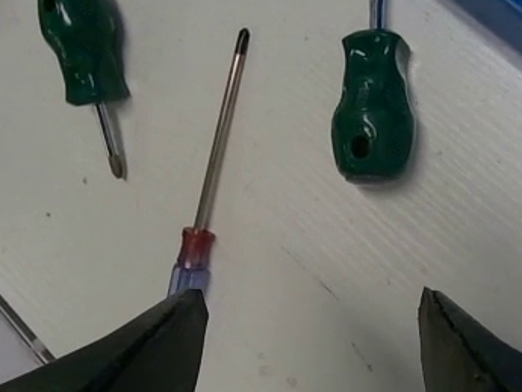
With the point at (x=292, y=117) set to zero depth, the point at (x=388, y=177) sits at -2 inches.
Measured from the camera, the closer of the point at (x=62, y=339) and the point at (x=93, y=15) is the point at (x=93, y=15).
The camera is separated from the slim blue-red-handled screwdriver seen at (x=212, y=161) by 11 inches.
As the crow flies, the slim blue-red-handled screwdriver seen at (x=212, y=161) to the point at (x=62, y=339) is 6 inches.
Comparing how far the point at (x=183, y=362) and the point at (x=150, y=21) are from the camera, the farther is the point at (x=150, y=21).
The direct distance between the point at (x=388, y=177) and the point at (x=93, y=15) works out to 7 inches.
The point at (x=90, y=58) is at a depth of 12 inches.
